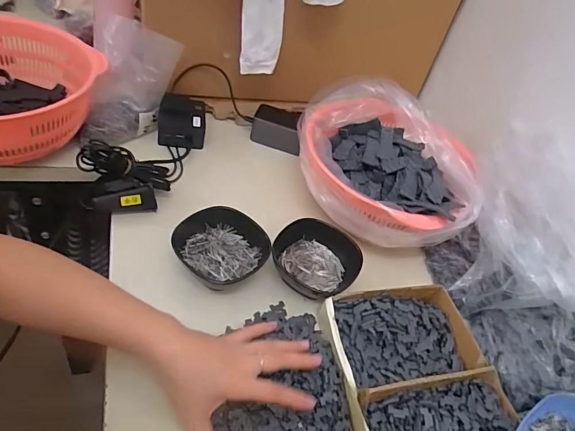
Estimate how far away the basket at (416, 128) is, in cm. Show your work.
Endpoints: (300, 163), (475, 164)
Real span: about 25.8 cm
Apparent span = sqrt((475 - 300)^2 + (164 - 163)^2) = 175 px
Focal length: about 410 px
Distance from the camera = focal length * real span / apparent span = 410 * 25.8 / 175 = 60.4 cm
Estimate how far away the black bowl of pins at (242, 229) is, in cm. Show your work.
Endpoints: (192, 213), (248, 277)
Real span: about 10.8 cm
Apparent span = sqrt((248 - 192)^2 + (277 - 213)^2) = 85 px
Distance from the camera = focal length * real span / apparent span = 410 * 10.8 / 85 = 52.1 cm
